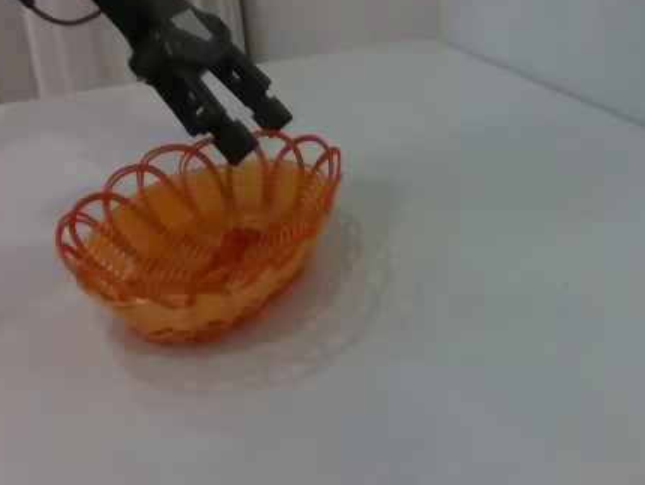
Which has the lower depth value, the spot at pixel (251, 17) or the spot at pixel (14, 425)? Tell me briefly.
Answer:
It's the spot at pixel (14, 425).
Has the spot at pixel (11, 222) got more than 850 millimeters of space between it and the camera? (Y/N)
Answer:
N
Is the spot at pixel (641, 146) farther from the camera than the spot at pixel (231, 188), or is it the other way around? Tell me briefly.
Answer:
The spot at pixel (641, 146) is further away.
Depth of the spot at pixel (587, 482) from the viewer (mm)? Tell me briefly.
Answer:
Estimated at 308 millimeters.
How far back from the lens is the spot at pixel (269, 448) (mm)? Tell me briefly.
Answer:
Its depth is about 337 millimeters.
